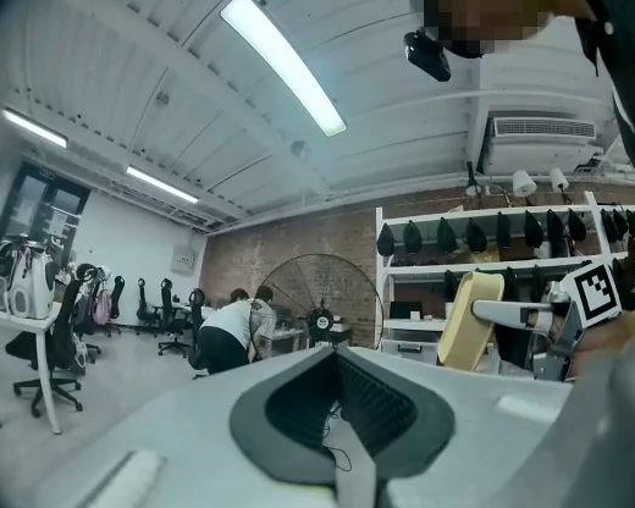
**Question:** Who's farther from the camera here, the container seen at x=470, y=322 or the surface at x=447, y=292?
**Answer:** the surface at x=447, y=292

